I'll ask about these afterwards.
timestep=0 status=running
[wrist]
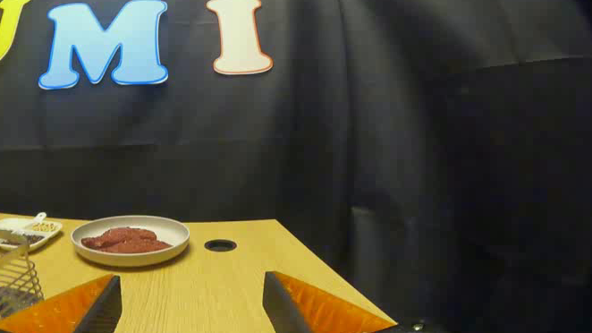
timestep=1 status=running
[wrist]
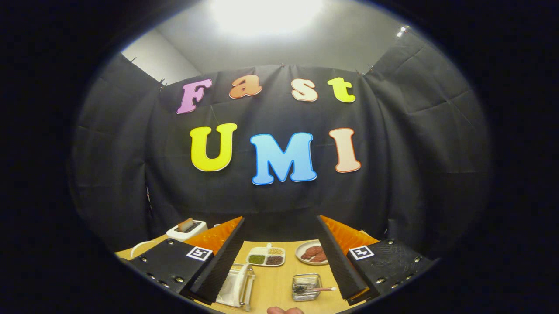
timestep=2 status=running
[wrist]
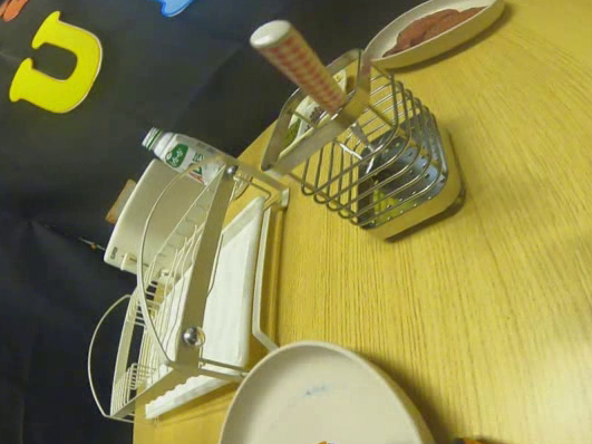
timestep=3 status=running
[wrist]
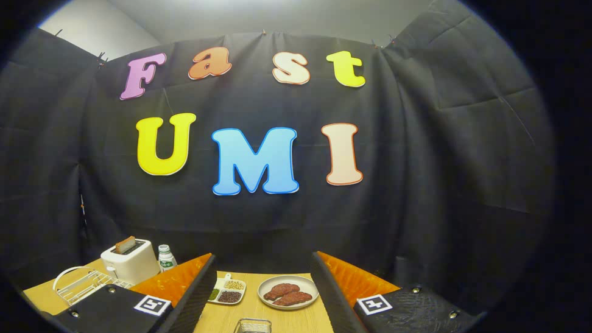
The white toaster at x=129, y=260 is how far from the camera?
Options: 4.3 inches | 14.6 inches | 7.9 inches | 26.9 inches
14.6 inches
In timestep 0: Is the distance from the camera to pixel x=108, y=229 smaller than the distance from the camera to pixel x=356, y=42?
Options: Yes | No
Yes
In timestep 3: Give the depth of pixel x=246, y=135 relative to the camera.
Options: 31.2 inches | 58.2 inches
31.2 inches
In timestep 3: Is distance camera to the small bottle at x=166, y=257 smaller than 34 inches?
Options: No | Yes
Yes
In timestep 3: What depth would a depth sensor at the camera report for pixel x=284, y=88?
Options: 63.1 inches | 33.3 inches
33.3 inches
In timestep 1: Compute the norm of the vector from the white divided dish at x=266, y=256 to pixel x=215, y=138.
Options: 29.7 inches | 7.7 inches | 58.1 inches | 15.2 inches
29.7 inches
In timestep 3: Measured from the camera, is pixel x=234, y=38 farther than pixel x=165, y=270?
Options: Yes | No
Yes
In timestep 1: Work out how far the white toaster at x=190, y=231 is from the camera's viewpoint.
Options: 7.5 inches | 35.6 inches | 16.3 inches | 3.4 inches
16.3 inches
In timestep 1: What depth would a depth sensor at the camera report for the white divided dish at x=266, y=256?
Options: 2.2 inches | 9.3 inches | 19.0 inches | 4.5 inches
19.0 inches
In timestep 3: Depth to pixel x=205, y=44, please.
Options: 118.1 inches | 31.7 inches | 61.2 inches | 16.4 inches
31.7 inches
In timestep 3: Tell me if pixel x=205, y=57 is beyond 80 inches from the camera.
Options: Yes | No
No
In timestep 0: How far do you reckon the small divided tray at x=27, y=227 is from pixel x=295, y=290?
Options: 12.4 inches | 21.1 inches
21.1 inches
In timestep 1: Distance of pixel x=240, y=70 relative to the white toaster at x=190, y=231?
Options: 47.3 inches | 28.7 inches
47.3 inches
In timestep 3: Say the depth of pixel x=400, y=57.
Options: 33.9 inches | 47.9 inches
33.9 inches
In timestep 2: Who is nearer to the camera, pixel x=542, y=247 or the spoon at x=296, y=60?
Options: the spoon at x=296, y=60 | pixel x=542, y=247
the spoon at x=296, y=60
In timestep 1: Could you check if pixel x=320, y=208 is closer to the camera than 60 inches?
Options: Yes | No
Yes
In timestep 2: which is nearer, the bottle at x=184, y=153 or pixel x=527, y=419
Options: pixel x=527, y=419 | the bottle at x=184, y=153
pixel x=527, y=419
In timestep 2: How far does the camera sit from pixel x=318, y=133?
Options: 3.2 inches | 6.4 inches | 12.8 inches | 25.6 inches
6.4 inches
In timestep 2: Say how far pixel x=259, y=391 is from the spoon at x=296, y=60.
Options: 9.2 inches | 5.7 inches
9.2 inches
